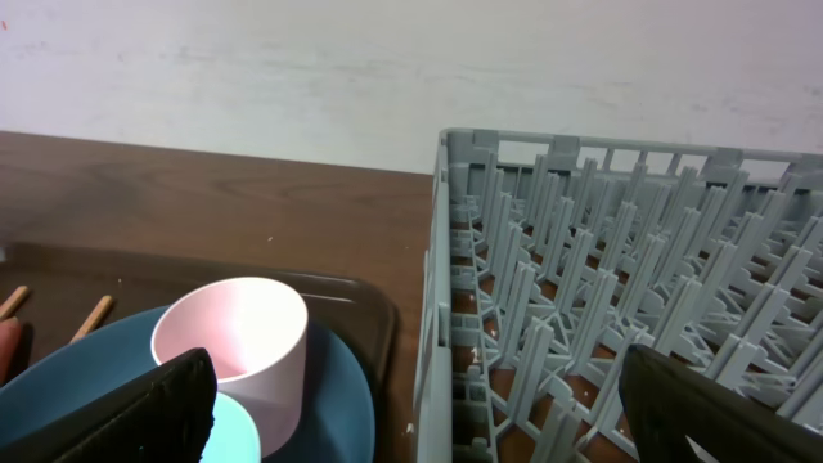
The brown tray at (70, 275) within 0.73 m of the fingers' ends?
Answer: yes
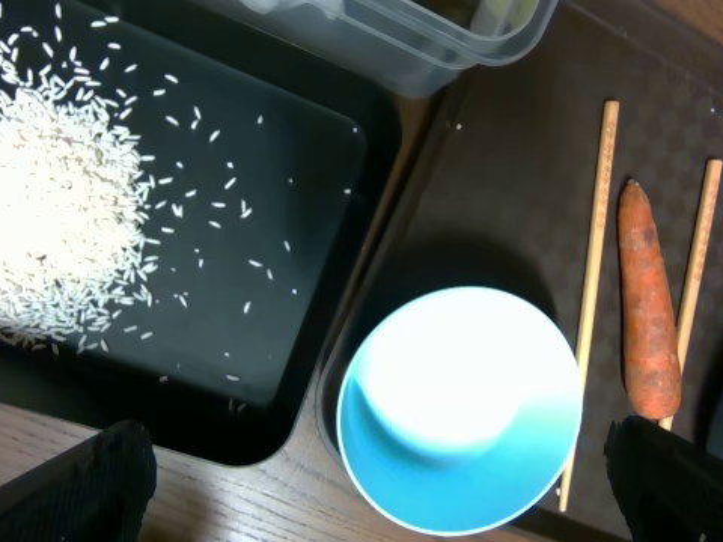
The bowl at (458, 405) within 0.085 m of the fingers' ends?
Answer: no
